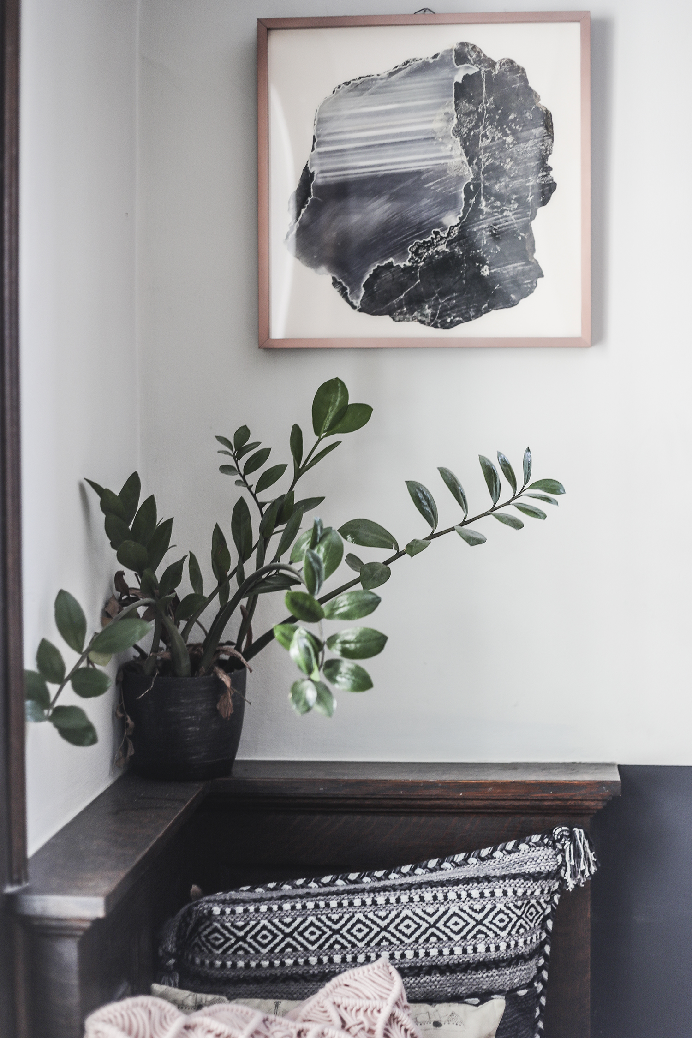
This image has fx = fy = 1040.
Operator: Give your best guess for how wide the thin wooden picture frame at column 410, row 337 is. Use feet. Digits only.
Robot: 1.7
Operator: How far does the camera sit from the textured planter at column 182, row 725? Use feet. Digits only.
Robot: 4.8
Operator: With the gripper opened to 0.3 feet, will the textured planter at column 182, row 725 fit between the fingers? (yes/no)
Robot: No.
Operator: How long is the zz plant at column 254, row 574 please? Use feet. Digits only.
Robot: 2.5
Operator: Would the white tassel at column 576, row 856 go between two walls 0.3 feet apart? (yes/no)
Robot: Yes.
